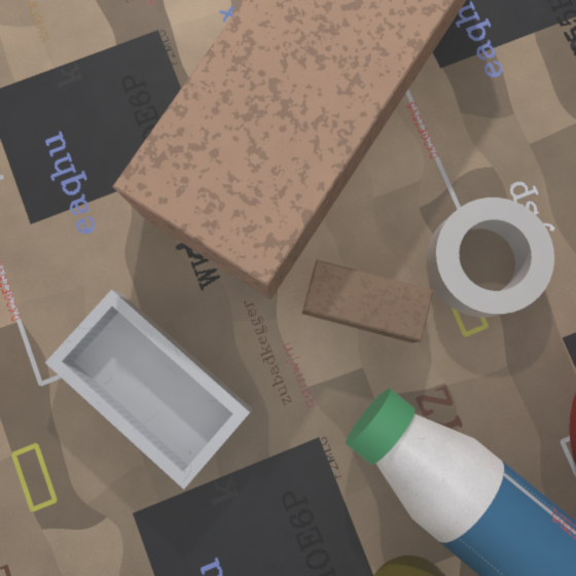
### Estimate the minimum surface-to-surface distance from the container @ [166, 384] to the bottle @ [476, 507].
~42 mm

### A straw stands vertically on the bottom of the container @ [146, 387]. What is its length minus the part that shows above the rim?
~15 mm

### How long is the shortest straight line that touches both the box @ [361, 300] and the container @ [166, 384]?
~48 mm

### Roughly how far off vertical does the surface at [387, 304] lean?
~90°

